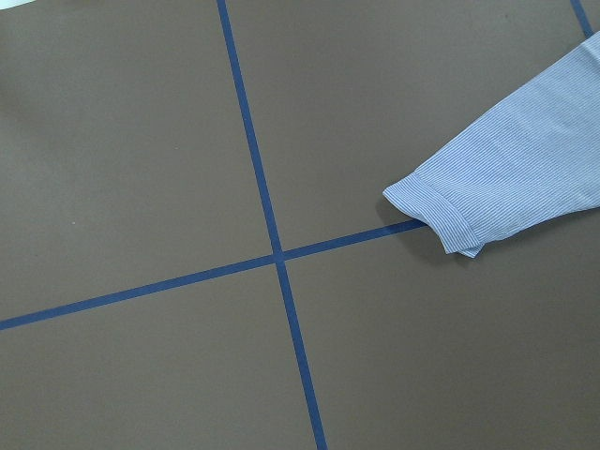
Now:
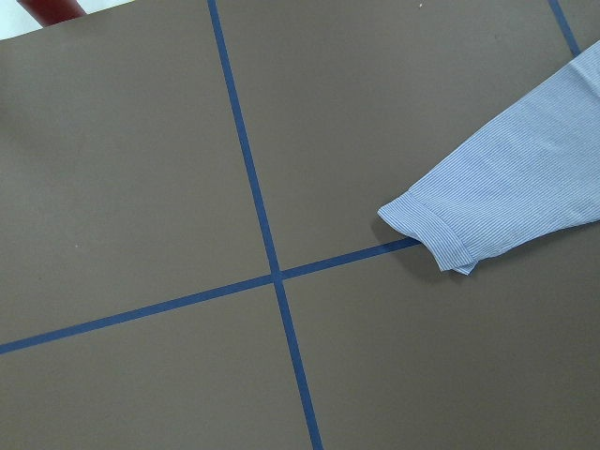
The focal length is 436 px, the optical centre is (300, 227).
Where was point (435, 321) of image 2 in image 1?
[439, 304]
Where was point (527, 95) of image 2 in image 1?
[537, 76]
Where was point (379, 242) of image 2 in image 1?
[384, 223]
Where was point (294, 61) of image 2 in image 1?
[300, 37]
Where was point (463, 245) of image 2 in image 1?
[470, 227]
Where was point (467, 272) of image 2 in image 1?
[473, 255]
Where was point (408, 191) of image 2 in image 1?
[414, 172]
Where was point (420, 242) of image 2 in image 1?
[426, 224]
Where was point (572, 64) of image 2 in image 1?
[584, 45]
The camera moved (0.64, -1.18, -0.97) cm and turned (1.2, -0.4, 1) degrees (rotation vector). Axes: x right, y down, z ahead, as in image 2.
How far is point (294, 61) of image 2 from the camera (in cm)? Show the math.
In image 1: (300, 37)
Lens distortion: small
Without the rotation = (300, 37) rotated by (-1.2, 0.4, -1) degrees = (300, 48)
Disparity in y = 48 − 61 = -13 px
Pixels from centre = 48 − 227 = -179 px
Depth = (focal length × move down − pixels from centre × move ahead) / disparity = (436 × (-1.18) − (-179) × (-0.97)) / (-13) = (-514.48 − 173.63) / (-13) = -688.11 / (-13) = 52.9 cm
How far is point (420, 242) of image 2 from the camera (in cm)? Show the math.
In image 1: (426, 224)
Lens distortion: small
Without the rotation = (426, 224) rotated by (-1.2, 0.4, -1) degrees = (429, 231)
Disparity in y = 231 − 242 = -11 px
Pixels from centre = 231 − 227 = 4 px
Depth = (focal length × move down − pixels from centre × move ahead) / disparity = (436 × (-1.18) − 4 × (-0.97)) / (-11) = (-514.48 − (-3.88)) / (-11) = -510.6 / (-11) = 46.4 cm
